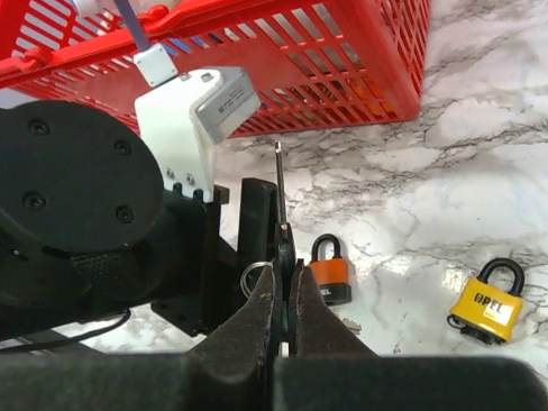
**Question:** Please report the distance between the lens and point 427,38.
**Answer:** 46.1 cm

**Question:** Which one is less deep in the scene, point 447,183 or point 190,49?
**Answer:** point 190,49

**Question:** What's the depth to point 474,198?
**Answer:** 38.5 cm

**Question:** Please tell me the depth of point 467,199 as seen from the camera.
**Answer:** 38.7 cm

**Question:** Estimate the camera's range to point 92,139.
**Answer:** 15.5 cm

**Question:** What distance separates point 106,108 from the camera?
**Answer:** 50.1 cm

